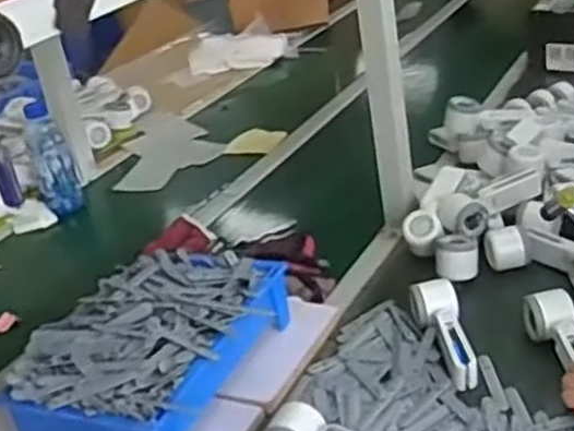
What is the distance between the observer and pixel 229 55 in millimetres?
1992

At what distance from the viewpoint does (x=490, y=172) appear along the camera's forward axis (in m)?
1.240

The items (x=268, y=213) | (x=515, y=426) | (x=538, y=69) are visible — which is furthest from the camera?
(x=268, y=213)

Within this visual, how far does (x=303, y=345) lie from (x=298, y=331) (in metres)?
0.022

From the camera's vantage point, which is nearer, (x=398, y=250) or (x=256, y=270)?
(x=256, y=270)

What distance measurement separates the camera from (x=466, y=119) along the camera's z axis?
1.362 meters

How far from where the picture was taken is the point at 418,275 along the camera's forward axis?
1.121m

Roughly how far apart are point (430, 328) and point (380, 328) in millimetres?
67

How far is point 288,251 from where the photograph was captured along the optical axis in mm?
1206

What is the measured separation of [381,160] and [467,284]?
9.47 inches

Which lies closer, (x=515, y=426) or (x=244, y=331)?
(x=515, y=426)

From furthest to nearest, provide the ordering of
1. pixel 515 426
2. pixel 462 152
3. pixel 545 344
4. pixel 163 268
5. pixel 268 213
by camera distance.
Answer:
pixel 268 213
pixel 462 152
pixel 163 268
pixel 545 344
pixel 515 426

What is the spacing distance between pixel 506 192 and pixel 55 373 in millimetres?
651

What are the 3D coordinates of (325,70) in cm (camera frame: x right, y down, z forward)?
(10.6, -39.7, 218.6)

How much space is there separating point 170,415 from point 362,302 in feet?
1.129

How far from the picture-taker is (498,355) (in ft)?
3.166

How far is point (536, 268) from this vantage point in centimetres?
107.7

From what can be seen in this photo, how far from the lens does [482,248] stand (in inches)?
43.39

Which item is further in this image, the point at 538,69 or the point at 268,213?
the point at 268,213

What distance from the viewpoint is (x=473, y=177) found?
3.955 feet

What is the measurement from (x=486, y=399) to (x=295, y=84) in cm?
141.4

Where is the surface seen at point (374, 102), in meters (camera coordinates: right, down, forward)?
(0.129, -0.167, 1.172)

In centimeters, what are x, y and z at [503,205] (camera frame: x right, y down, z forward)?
(31.6, -1.4, 115.2)
